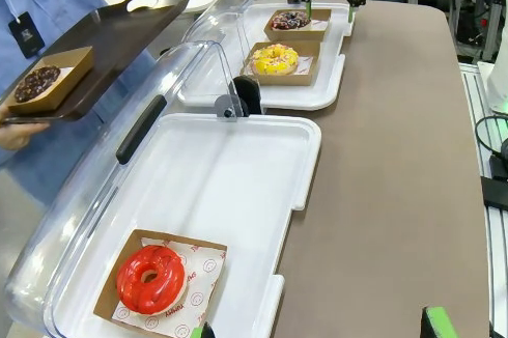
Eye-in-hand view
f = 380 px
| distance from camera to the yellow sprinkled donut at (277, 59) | 70 cm |
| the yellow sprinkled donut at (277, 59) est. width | 9 cm |
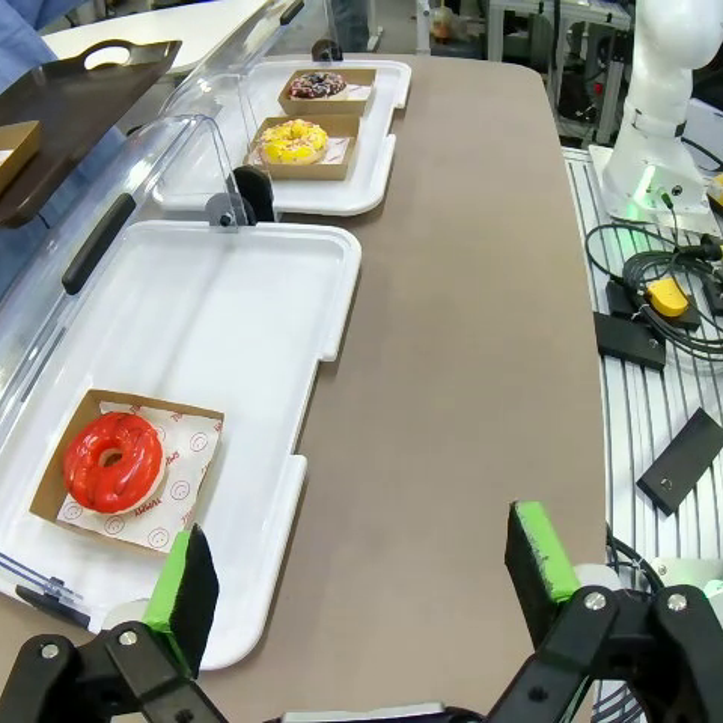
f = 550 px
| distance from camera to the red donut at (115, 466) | 43 cm |
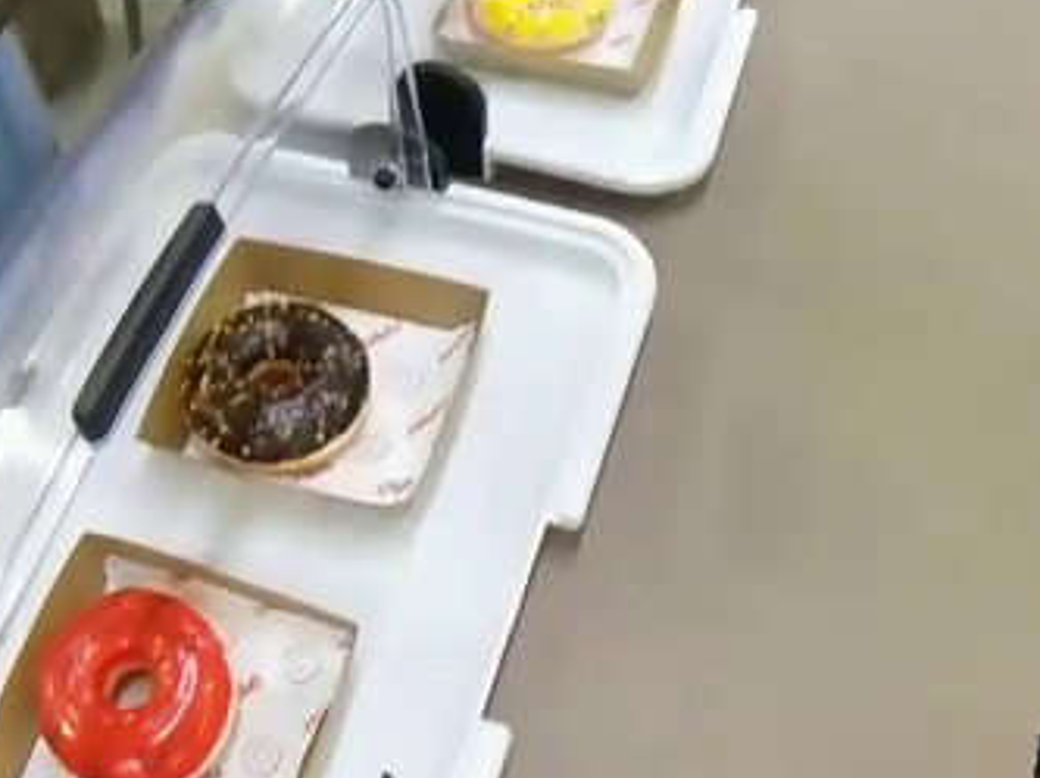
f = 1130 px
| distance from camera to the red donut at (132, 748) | 43 cm |
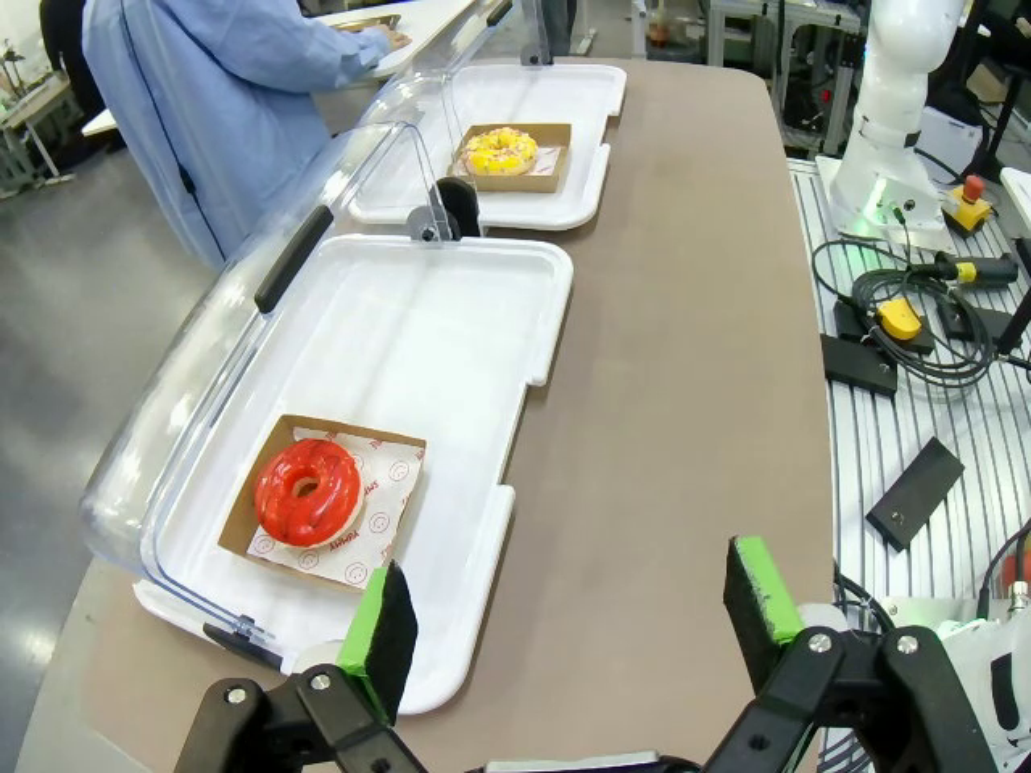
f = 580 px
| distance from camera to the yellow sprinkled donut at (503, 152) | 70 cm |
